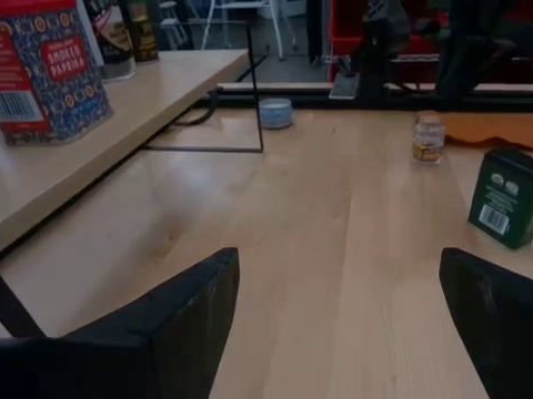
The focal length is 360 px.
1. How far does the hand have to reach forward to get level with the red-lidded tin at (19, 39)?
Roughly 12.3 centimeters.
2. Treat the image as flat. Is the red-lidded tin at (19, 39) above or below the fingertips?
Above.
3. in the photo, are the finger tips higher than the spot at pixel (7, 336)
Yes.
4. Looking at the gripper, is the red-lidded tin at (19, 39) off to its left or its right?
Left.
